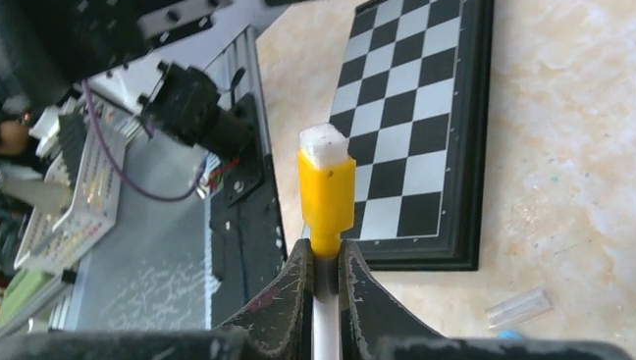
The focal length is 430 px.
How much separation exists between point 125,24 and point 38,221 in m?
0.882

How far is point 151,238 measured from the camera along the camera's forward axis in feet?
2.235

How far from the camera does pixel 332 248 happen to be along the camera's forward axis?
0.126 meters

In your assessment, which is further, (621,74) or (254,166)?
(254,166)

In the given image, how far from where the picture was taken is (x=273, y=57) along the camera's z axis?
694 mm

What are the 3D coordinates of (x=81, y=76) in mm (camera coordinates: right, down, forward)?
(-101, -44, 187)

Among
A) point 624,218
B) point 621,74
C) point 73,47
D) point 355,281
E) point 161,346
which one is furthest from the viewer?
point 621,74

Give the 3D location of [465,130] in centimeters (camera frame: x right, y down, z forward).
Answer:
(11.5, -3.8, 32.4)

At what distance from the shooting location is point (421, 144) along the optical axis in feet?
1.142

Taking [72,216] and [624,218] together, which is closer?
[624,218]

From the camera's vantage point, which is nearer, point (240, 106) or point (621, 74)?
point (621, 74)

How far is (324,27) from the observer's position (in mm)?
624

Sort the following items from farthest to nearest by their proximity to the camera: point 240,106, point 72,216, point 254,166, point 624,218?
1. point 72,216
2. point 240,106
3. point 254,166
4. point 624,218

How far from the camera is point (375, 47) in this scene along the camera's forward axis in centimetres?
45.2

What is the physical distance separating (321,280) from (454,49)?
0.323 meters

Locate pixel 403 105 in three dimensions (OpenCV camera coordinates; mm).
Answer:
(78, -67, 383)

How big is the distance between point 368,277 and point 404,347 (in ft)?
0.246

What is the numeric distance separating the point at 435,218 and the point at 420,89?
0.423ft

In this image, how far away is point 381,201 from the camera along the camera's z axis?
0.350 metres

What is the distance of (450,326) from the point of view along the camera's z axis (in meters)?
0.303

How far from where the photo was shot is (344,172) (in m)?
0.115

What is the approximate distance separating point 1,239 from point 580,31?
4.212m

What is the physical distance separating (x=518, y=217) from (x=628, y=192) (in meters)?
0.071
